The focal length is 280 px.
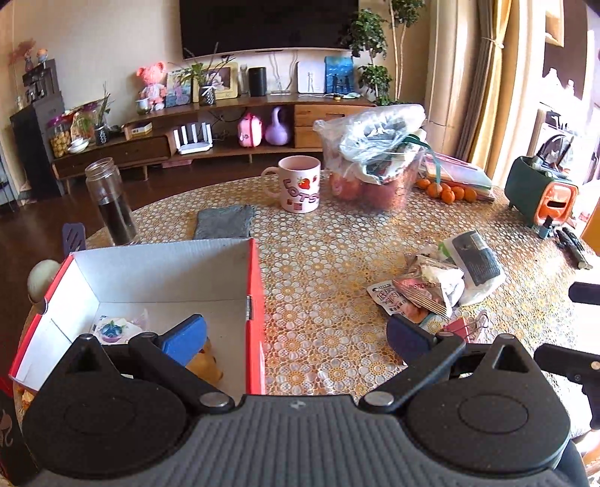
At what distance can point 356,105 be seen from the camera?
1.54m

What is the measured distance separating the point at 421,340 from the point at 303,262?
35.5cm

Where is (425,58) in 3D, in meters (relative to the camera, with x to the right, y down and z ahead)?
(0.879, -1.309, 1.440)

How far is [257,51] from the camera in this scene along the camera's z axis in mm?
1533

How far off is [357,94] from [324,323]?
179.8 cm

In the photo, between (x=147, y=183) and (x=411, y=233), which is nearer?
(x=411, y=233)

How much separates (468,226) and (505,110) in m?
1.42

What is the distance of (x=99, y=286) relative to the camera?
1.143ft

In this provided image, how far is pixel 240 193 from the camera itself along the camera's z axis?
628 millimetres

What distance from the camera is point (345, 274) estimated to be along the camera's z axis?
425 millimetres

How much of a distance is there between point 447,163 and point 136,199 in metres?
1.73

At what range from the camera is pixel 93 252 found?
31.1cm

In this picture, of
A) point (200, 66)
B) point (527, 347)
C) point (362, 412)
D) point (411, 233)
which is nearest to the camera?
point (362, 412)

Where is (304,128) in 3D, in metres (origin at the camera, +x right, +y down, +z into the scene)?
(0.049, -0.756, 1.637)

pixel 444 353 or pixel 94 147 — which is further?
pixel 94 147

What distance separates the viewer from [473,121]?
1373 mm

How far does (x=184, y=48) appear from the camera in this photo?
1438 mm

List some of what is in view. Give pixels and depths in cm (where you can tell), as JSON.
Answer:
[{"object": "red shoebox", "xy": [255, 292]}, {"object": "small printed packet", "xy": [113, 330], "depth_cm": 28.3}]
